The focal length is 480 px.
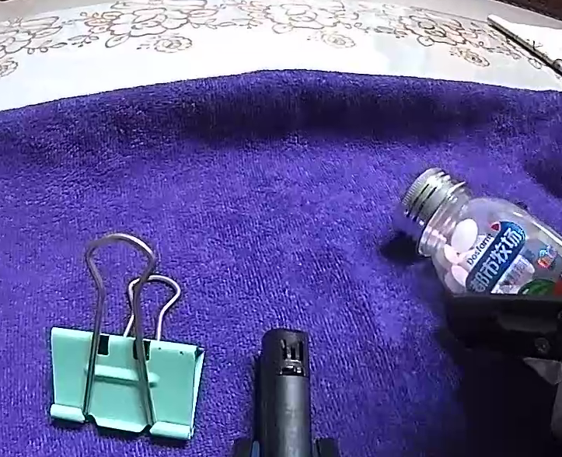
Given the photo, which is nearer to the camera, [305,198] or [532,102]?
[305,198]

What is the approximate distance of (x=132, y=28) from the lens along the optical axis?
30.9cm

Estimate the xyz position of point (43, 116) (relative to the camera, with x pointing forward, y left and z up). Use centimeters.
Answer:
(16.8, 9.1, 4.8)

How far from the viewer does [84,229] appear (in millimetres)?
167

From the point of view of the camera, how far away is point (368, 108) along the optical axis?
0.207 metres

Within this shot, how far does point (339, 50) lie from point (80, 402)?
0.269 meters

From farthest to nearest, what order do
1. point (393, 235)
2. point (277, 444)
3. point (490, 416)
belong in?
point (393, 235) → point (490, 416) → point (277, 444)

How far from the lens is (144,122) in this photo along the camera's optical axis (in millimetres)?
182

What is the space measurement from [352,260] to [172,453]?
91mm

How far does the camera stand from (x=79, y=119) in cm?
17.3

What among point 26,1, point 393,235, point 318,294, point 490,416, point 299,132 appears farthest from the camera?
point 26,1

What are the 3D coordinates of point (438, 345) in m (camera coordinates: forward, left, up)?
(0.148, -0.052, -0.037)

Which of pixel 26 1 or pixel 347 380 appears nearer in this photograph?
pixel 347 380

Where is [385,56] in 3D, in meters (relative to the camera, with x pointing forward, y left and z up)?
(0.310, -0.070, 0.121)

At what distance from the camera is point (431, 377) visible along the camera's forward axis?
14.0cm

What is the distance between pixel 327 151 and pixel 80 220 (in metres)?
0.107

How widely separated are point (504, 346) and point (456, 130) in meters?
0.129

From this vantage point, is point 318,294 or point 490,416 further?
point 318,294

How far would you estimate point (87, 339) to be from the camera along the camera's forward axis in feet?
0.377

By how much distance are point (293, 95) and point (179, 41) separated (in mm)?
139

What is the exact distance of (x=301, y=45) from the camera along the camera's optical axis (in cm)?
30.4

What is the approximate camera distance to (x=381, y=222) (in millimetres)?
185

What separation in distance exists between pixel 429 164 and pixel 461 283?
0.279ft
